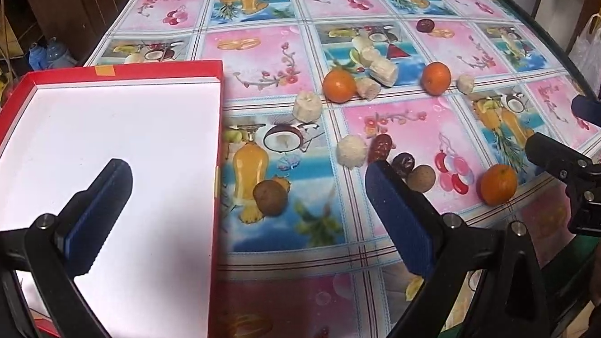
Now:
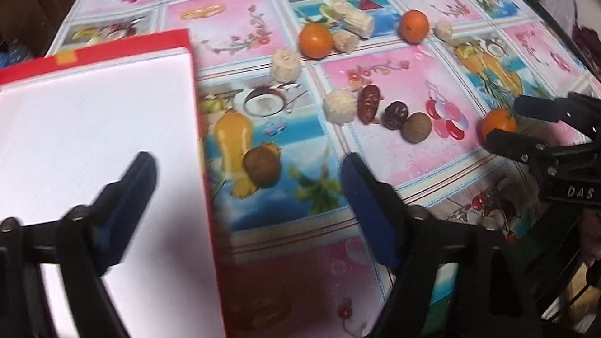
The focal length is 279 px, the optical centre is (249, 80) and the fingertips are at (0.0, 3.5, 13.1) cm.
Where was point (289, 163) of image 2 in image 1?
[296, 198]
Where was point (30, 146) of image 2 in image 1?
[59, 145]
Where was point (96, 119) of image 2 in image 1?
[125, 132]
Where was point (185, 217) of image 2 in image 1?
[190, 232]
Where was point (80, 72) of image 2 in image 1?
[116, 85]
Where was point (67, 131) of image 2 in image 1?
[96, 138]
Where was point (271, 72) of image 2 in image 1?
[293, 111]
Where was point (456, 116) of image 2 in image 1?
[463, 170]
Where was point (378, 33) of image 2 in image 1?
[401, 82]
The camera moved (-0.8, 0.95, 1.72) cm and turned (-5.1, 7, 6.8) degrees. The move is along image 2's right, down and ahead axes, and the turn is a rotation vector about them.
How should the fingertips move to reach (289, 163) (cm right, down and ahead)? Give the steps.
Same point in image 1: (296, 198)
Lens distortion: too large to triangulate
Estimated depth ≈ 18.4 cm
Right of the camera ≈ 2.8 cm
Down from the camera ≈ 5.7 cm
From the fingertips = (right, down, depth) - fingertips = (2.8, 5.7, 18.4) - (0.0, 3.5, 13.1) = (2.8, 2.2, 5.3) cm
Would the fingertips close on that exact spot? no
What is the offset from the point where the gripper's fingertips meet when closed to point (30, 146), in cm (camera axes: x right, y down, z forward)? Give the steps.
Same point in image 1: (59, 145)
Lens distortion: too large to triangulate
Estimated depth ≈ 19.0 cm
Right of the camera ≈ -19.8 cm
Down from the camera ≈ 6.0 cm
From the fingertips = (right, down, depth) - fingertips = (-19.8, 6.0, 19.0) - (0.0, 3.5, 13.1) = (-19.8, 2.5, 5.9) cm
Would the fingertips close on that exact spot? no
